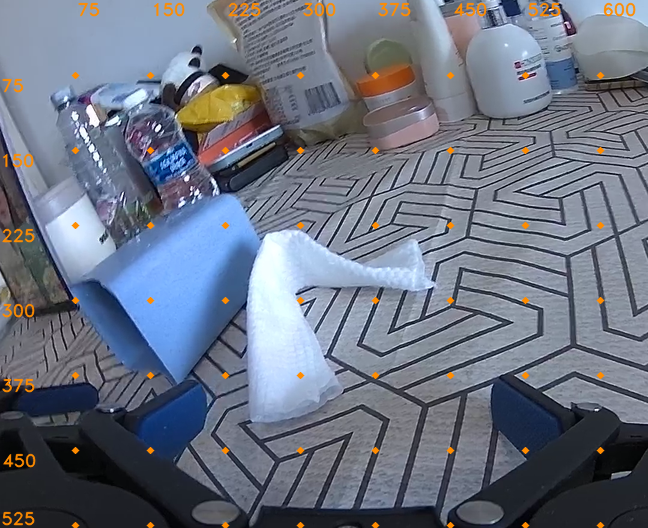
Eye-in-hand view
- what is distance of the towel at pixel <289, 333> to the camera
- approximately 18.6 cm
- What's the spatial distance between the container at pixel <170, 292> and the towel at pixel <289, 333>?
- approximately 8.3 cm
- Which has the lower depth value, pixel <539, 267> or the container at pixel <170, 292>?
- pixel <539, 267>
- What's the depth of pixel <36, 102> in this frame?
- approximately 81.9 cm
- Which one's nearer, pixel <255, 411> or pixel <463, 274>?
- pixel <255, 411>
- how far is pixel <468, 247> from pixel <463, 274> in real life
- approximately 2.3 cm
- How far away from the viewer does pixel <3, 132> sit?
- approximately 34.2 cm
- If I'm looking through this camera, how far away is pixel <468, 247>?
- approximately 22.4 cm
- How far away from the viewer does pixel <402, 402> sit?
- approximately 15.7 cm
